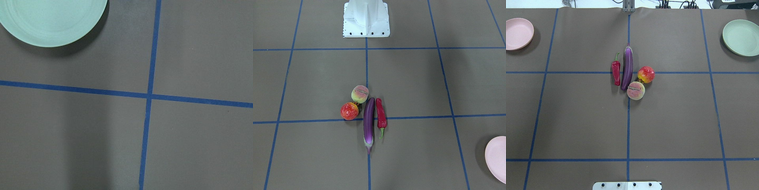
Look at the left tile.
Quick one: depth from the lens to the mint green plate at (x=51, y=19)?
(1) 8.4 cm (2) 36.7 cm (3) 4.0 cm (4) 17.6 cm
2
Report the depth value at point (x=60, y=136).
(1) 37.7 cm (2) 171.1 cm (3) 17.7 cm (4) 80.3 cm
1
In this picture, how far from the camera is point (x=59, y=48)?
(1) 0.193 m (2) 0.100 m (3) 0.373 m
3
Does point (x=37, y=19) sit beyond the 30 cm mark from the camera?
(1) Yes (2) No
1
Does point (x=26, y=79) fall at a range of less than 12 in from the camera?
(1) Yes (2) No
2
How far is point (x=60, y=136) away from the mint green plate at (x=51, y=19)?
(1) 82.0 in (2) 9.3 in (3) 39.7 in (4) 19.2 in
2
